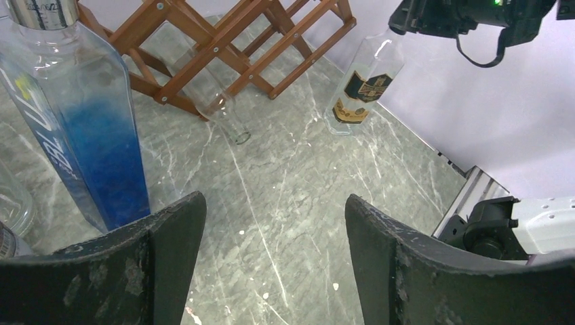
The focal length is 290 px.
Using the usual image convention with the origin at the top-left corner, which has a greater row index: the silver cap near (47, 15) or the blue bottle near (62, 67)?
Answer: the blue bottle
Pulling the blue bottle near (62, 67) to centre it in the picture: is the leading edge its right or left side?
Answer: right
